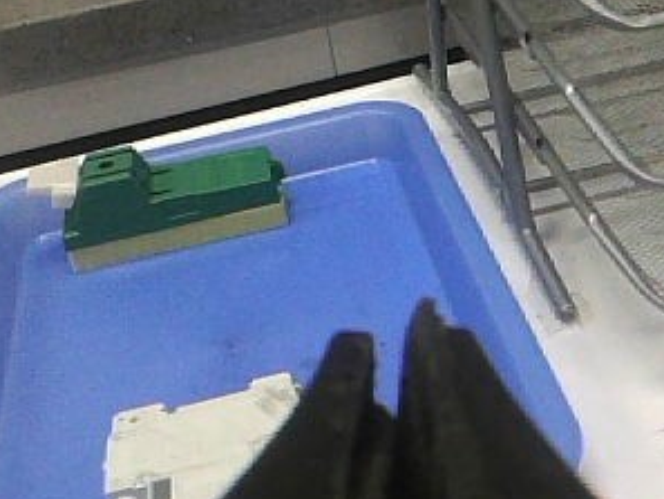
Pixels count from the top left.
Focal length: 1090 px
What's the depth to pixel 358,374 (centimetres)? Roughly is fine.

Close to 11 centimetres.

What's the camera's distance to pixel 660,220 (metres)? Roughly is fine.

Roughly 0.55 metres from the viewpoint.

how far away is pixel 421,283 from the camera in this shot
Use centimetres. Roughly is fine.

Depth: 55 centimetres.

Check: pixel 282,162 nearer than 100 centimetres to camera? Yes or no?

yes

